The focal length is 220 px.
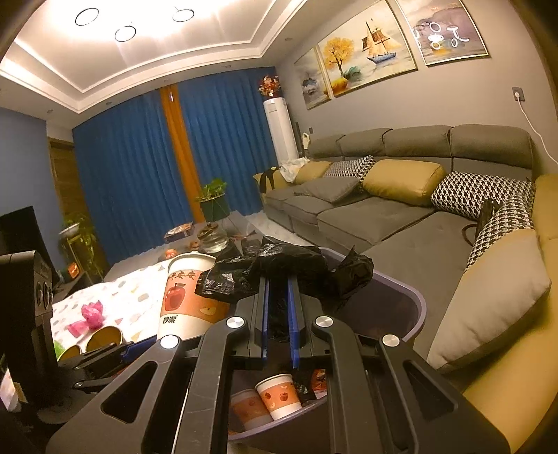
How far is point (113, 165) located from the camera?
2463 mm

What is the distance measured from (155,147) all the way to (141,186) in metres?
0.615

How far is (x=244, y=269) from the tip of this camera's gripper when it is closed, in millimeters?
28

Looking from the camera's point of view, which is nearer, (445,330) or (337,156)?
(445,330)

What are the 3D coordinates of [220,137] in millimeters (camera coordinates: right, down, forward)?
(-871, -1393, 3006)

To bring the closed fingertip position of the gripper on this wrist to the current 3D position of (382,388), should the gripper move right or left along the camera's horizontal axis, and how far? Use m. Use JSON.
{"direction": "right", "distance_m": 0.034}

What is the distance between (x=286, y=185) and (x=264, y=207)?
428mm

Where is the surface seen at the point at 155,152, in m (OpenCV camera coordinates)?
(-1.810, -1.127, 2.690)

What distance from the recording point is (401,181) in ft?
4.099

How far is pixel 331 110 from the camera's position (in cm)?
231.3

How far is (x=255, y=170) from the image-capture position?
3322 mm

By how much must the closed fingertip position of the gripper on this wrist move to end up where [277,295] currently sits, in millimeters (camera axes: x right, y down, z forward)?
(-1, 3, -6)

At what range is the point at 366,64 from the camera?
4.936 ft

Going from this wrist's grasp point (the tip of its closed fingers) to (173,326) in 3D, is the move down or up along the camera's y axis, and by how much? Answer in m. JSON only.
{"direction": "down", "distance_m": 0.035}

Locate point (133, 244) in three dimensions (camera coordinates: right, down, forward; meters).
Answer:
(-2.260, 0.258, 2.818)

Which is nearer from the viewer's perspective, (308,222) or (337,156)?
(308,222)

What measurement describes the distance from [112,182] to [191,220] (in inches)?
57.53

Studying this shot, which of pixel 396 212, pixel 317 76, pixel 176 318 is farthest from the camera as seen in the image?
pixel 317 76

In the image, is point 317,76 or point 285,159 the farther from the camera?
point 285,159

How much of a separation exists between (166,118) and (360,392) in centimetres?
352.6

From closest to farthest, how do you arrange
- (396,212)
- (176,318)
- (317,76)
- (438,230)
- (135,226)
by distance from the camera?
1. (176,318)
2. (438,230)
3. (396,212)
4. (317,76)
5. (135,226)

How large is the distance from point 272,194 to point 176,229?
3.764 feet

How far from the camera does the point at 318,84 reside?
7.509 feet

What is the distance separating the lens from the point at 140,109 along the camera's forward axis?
2430 mm

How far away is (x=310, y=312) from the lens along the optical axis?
88mm

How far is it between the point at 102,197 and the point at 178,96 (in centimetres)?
194.3

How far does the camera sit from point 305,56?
7.257ft
